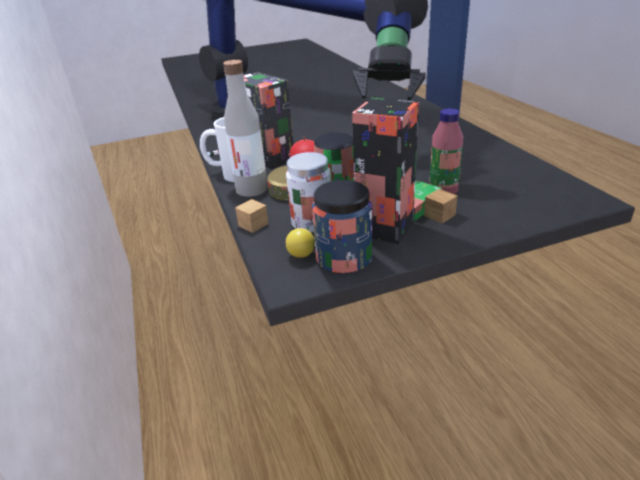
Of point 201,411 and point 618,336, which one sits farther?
point 618,336

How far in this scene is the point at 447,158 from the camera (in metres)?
0.82

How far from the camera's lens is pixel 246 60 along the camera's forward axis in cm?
120.3

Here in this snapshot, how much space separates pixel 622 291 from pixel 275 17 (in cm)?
308.5

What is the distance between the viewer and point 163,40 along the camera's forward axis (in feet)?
11.84

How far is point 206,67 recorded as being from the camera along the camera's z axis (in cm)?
119.6

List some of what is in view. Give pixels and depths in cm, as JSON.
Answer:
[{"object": "ball", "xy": [300, 242], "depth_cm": 70.1}, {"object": "box", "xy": [387, 163], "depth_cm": 68.0}]

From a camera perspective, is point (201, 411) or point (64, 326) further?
point (201, 411)

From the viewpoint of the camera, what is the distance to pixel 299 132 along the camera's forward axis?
3.816 feet

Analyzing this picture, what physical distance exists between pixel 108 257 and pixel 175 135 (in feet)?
7.45

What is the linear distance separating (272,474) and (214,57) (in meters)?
1.15

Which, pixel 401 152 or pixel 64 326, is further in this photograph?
pixel 64 326

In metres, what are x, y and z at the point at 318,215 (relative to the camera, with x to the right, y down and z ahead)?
(-0.002, -0.032, 0.649)

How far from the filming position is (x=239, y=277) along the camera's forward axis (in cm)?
224.5

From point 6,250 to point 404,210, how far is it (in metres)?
0.65

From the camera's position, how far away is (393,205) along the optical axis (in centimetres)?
71.0

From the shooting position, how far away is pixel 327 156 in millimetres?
770

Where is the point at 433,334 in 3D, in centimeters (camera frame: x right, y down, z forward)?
(42.9, 35.7, 186.5)
